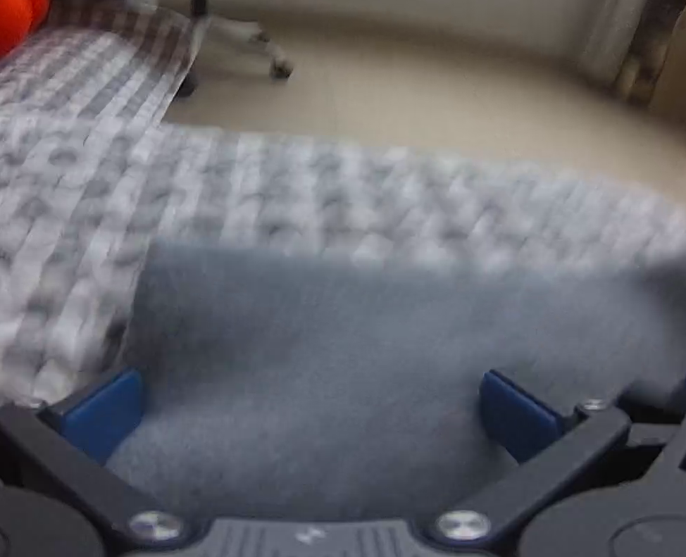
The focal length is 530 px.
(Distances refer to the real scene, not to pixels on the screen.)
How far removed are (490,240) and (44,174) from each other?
0.873 ft

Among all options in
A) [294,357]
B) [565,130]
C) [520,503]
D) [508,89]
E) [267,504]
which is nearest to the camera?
[520,503]

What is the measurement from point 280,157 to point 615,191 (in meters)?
0.262

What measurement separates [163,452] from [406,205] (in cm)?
22.8

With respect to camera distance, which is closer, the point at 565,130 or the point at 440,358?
the point at 440,358

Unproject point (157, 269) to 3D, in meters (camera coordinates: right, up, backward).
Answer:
(-0.060, 0.003, -0.162)

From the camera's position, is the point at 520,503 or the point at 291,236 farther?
the point at 291,236

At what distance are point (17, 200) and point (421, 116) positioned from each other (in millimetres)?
1382

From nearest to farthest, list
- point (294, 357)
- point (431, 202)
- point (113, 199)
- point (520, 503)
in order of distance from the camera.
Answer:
point (520, 503) → point (294, 357) → point (113, 199) → point (431, 202)

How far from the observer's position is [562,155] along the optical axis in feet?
4.798

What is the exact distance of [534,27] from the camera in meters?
2.117

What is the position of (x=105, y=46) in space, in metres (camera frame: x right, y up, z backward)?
(-0.296, 0.289, -0.567)

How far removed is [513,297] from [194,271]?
0.115 m

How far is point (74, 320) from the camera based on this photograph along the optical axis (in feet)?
0.672

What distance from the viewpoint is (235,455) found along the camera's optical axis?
12.2cm

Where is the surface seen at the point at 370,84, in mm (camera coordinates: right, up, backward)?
(94, 631, -1637)

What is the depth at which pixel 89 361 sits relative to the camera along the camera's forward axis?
0.628ft

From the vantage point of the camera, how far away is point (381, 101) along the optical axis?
1.528 meters

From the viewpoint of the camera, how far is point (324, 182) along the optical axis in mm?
317

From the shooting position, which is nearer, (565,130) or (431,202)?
(431,202)

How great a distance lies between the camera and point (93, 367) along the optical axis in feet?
0.623

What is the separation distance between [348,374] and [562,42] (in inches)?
99.59

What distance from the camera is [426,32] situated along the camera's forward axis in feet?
7.008
